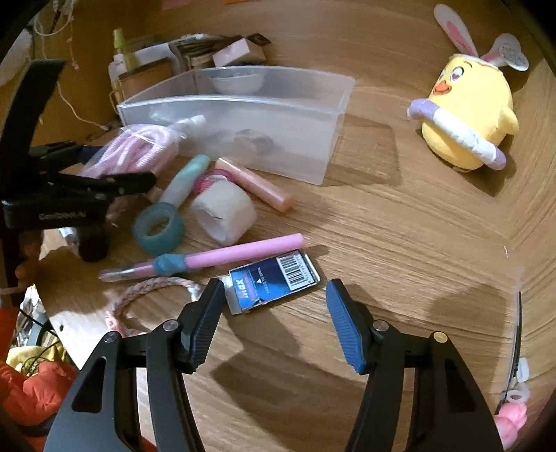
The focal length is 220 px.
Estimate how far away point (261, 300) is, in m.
0.116
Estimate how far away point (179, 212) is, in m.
0.167
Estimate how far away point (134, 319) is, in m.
0.110
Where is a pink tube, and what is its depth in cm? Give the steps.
Pixel: (246, 251)
Edges: (185, 263), (303, 241)
Span in pixels = √((303 − 185)² + (263 − 241)²) = 120 px
True span ≈ 7.3 cm
Depth = focal length × true span / span in pixels = 220 × 7.3 / 120 = 13.4 cm
